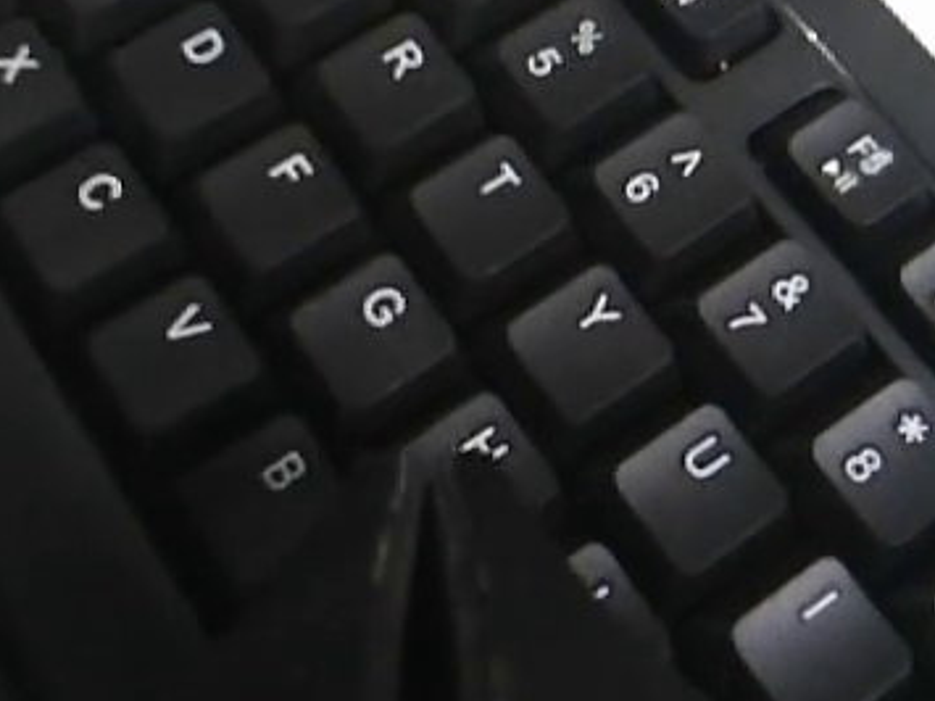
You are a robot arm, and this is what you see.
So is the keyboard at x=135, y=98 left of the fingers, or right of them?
Left, no doubt.
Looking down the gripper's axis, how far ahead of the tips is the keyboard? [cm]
Estimated 4.4 cm.
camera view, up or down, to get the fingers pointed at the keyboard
Up in the wrist-cam view.
